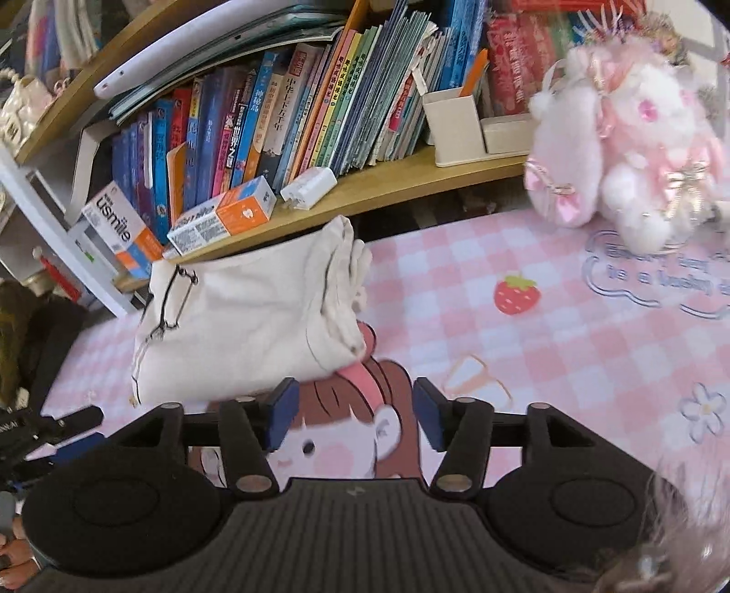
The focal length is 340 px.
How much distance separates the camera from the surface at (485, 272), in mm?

270 mm

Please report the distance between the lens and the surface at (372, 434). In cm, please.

21.4 cm

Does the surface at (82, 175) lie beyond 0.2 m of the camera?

Yes

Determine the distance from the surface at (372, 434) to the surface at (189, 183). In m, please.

0.392 m

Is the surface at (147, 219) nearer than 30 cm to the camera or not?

No

